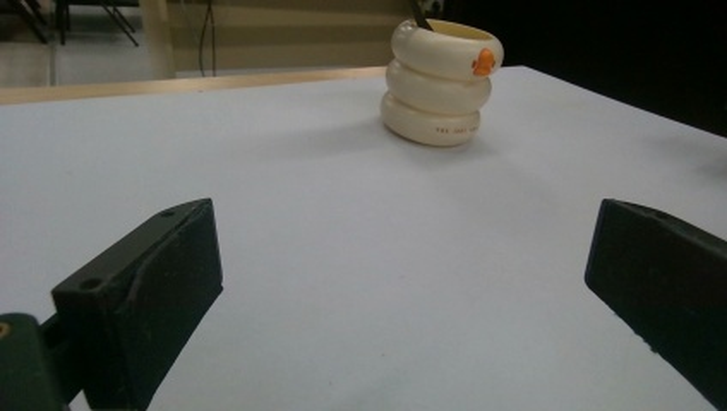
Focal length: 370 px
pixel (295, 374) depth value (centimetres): 16
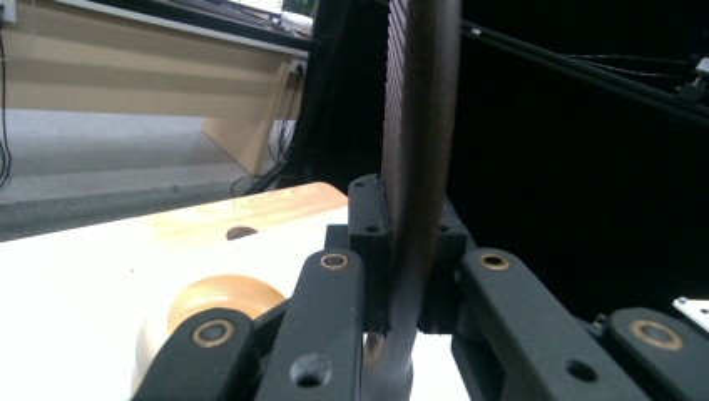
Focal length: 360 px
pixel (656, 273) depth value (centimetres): 96
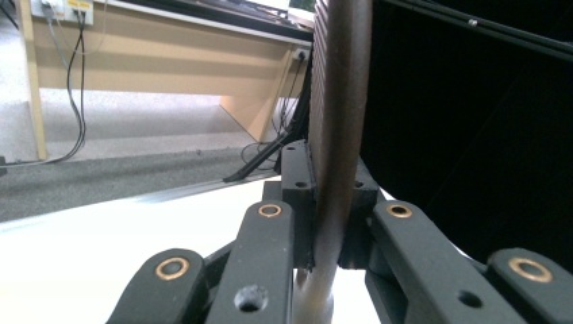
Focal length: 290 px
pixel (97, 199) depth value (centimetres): 121
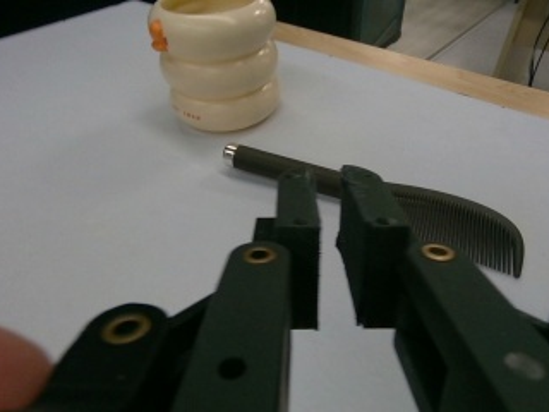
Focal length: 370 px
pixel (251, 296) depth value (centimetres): 6
